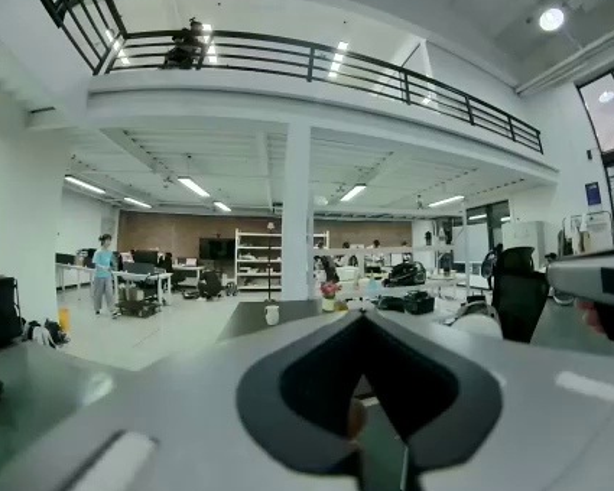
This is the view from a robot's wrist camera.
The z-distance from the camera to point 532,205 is 3226 mm.
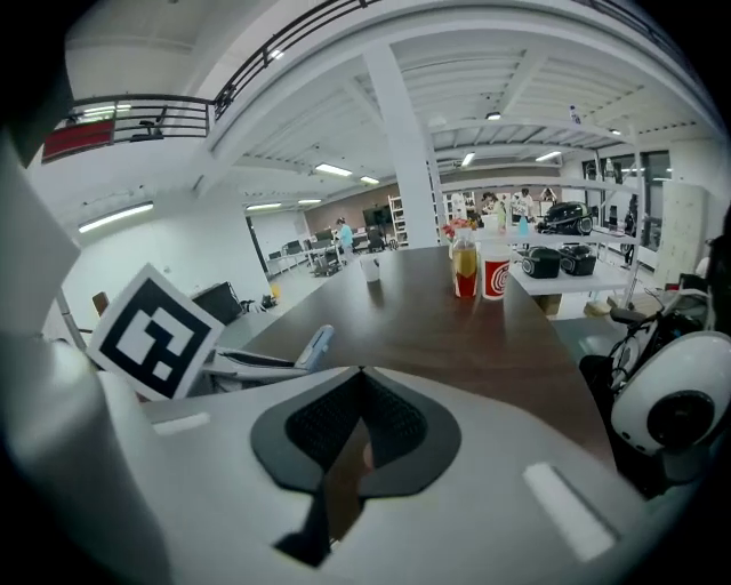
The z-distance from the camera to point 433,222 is 1057 mm.
